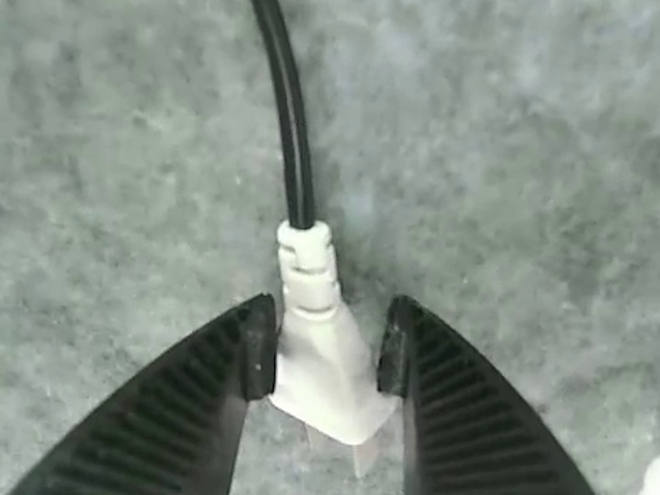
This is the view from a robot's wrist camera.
Input: Depth of point (444, 316) from the viewer? Roughly is fine.
Output: 12 centimeters or so.
Input: If I'm looking through this camera, how far away is point (88, 373)? Roughly is fine.
Output: About 14 centimeters from the camera.
Input: Estimate the real-world distance between point (280, 423) and point (560, 13). Roughly is fine.
Output: Somewhere around 10 centimeters.
